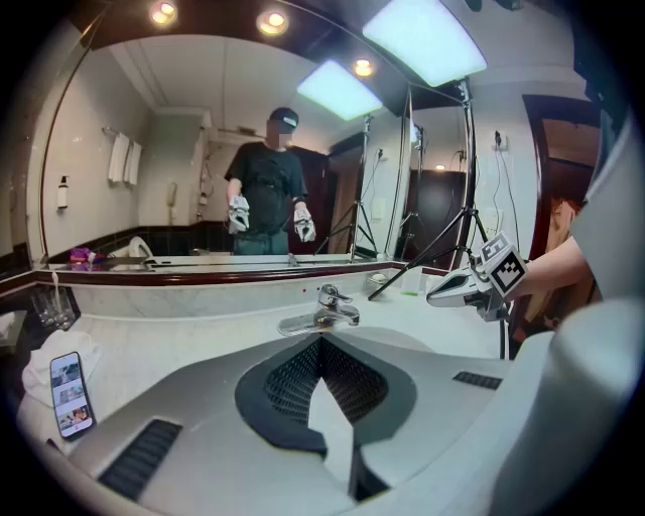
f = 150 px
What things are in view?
A faucet, a phone, a large mirror, a light on a tripod, hanging towels and a person's reflection are in view.
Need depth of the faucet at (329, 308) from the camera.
0.389 m
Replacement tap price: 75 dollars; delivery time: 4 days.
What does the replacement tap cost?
75 dollars
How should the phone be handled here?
Gently, keeping it away from water.
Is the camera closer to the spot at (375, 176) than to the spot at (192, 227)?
yes
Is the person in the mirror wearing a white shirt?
No, the shirt is black.
